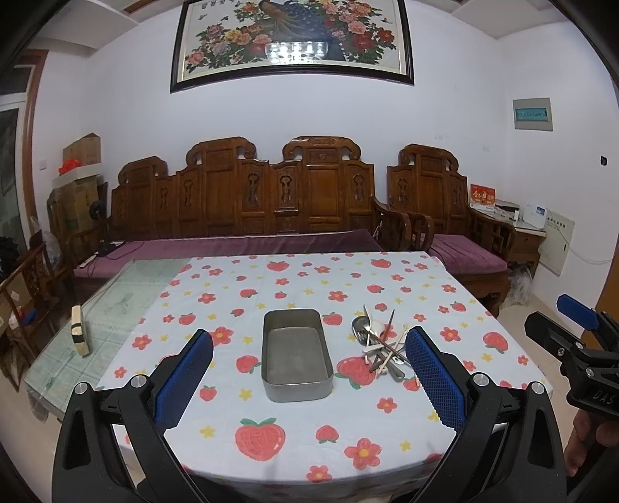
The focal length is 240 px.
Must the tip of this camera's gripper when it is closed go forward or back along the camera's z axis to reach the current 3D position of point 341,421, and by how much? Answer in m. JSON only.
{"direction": "forward", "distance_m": 0.195}

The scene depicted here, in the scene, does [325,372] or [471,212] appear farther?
[471,212]

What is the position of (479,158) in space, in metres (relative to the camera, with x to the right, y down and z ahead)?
(1.400, -0.864, 1.445)

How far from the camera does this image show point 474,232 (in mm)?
1454

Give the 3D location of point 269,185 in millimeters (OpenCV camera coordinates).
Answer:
(-262, -511, 1504)

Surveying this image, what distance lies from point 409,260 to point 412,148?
3.395 feet

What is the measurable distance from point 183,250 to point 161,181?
2.161ft

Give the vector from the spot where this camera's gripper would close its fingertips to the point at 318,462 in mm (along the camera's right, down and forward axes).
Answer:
(14, 258, 128)

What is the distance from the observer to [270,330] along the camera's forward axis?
533mm

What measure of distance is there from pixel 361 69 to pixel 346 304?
63.25 inches

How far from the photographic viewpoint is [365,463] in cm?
25.0

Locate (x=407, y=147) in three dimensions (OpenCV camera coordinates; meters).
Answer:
(0.704, -0.819, 1.447)

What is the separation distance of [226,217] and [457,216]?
1695 mm

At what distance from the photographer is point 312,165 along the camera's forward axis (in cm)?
148.4

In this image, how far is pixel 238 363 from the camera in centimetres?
44.5

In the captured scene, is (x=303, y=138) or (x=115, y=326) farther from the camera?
(x=303, y=138)

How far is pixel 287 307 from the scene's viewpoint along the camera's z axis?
2.058 ft

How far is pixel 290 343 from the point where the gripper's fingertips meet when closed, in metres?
0.398

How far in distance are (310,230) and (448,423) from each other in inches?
59.96

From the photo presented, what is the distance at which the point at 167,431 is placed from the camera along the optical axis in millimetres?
275

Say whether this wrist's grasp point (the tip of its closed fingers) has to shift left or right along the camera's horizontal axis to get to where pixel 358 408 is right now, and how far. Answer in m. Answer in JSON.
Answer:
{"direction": "right", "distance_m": 0.085}

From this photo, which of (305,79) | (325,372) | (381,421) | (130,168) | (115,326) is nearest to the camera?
(381,421)

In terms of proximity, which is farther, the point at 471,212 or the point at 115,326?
the point at 471,212

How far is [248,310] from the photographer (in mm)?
613

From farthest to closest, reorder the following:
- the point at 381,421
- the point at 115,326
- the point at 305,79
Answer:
1. the point at 305,79
2. the point at 115,326
3. the point at 381,421

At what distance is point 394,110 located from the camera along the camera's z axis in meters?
1.364

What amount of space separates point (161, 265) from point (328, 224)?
1.055 metres
